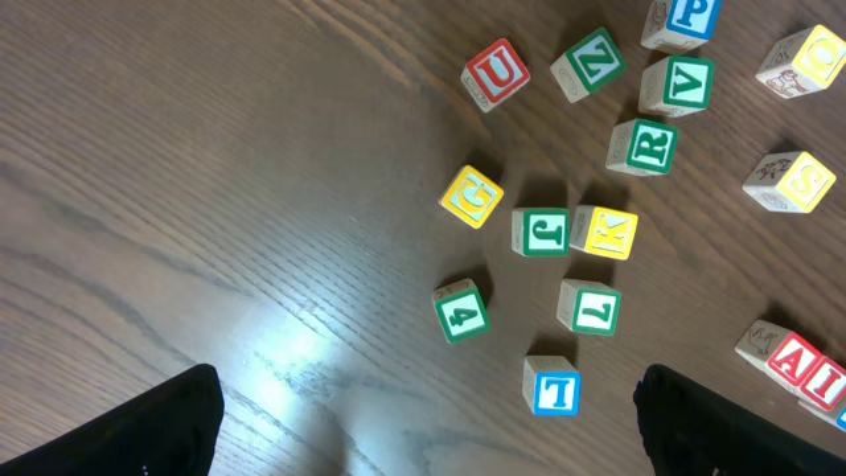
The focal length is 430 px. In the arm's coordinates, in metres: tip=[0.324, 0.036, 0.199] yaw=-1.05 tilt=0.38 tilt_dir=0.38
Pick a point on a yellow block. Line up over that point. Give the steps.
Yellow block: at (471, 197)
Spot straight below the gripper: (407, 263)
Gap right in the picture ≈ 0.039 m
Gap up in the picture ≈ 0.046 m
Picture right, in the arm's axes = (cos(yaw), sin(yaw)) = (cos(-1.05), sin(-1.05)) = (0.498, -0.867)
Picture up, in the arm's axes = (-sin(yaw), cos(yaw)) = (0.867, 0.498)
Move = gap right × picture right + gap up × picture up = 0.039 × (0.498, -0.867) + 0.046 × (0.867, 0.498) = (0.059, -0.011) m
Goal = tip + move = (0.324, 0.036) + (0.059, -0.011) = (0.383, 0.025) m
Distance to move = √(0.059² + (-0.011)²) = 0.060 m
Lined up to begin with (within 0.02 m)? 0.060 ≥ 0.02, so no
